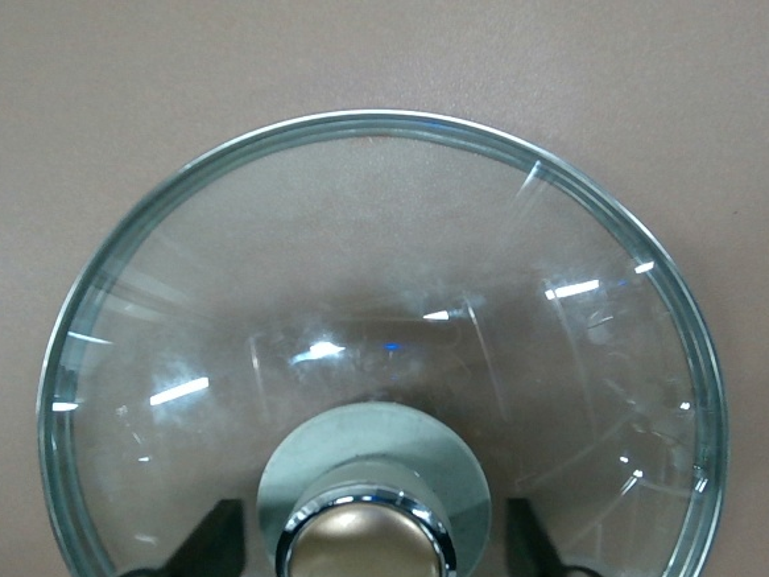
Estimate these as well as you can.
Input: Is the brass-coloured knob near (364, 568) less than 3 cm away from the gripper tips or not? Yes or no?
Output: no
